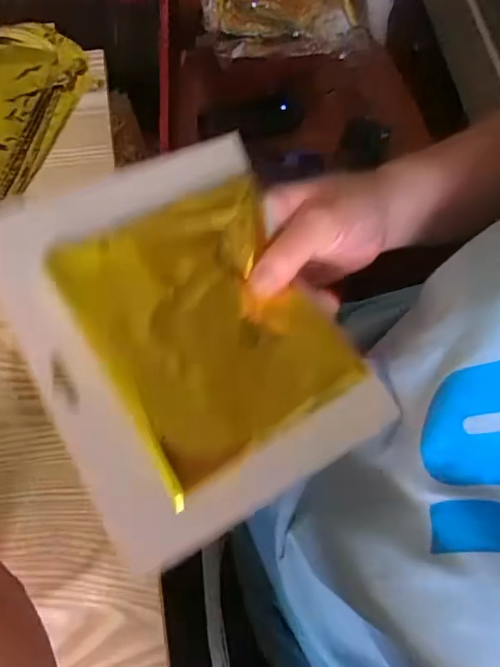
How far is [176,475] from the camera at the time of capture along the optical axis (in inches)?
8.71

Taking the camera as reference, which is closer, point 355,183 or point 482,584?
point 482,584

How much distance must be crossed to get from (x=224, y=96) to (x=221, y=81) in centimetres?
2.5

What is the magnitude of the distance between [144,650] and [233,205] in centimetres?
26.1

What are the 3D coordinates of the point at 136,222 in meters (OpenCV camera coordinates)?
(-0.064, -0.061, 0.266)

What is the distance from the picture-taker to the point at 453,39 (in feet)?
5.897

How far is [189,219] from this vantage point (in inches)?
11.15

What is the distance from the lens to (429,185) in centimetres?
33.1

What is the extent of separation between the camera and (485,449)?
22.0 centimetres

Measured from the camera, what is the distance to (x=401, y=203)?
323 millimetres

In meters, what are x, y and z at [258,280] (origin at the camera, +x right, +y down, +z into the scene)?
(0.002, -0.030, 0.291)

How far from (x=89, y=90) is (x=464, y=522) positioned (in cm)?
41.8

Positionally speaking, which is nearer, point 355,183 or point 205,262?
point 205,262

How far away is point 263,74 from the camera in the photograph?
0.829 meters

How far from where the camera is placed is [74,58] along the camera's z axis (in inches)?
16.86

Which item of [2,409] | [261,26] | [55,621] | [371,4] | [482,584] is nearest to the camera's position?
[482,584]

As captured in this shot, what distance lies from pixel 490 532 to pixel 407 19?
1.913m

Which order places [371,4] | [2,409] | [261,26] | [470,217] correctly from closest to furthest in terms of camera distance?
[2,409], [470,217], [261,26], [371,4]

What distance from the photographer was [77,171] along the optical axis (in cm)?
38.5

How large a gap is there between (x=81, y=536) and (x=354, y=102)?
34.11 inches

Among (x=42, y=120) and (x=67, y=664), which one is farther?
(x=42, y=120)

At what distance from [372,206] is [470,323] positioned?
4.14 inches

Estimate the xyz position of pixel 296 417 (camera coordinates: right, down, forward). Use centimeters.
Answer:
(2.1, 4.1, 25.3)
